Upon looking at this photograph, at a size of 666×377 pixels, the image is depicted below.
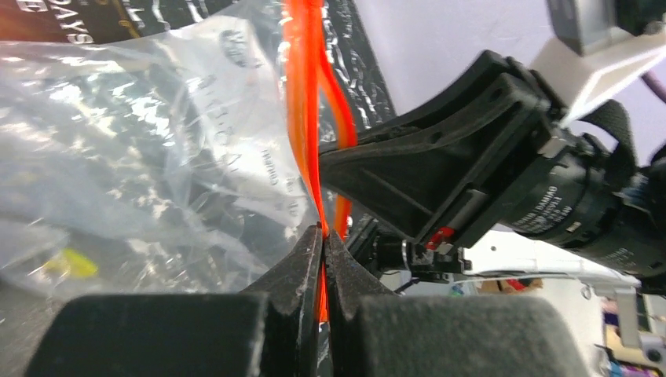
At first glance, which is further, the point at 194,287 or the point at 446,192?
the point at 194,287

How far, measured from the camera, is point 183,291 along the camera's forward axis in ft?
1.026

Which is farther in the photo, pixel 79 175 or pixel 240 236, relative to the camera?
pixel 240 236

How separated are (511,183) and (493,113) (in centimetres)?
3.4

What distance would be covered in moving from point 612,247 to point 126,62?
36.7cm

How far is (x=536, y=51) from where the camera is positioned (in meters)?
0.541

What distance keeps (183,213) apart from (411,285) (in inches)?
16.47

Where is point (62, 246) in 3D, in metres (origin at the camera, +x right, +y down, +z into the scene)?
(-0.195, 0.040, 0.248)

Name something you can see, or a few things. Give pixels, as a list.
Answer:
- zipper [302,118]

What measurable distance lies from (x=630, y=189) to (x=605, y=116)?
0.041 meters

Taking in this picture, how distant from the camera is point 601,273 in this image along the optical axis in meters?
0.405

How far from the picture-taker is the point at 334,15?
548mm

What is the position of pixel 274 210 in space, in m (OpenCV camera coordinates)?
(-0.063, 0.023, 0.408)

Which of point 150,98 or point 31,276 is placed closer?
point 31,276

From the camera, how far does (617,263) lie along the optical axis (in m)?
0.187

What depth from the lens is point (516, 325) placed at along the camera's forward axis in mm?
31

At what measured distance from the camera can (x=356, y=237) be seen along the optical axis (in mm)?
528

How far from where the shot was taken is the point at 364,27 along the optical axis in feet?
2.041
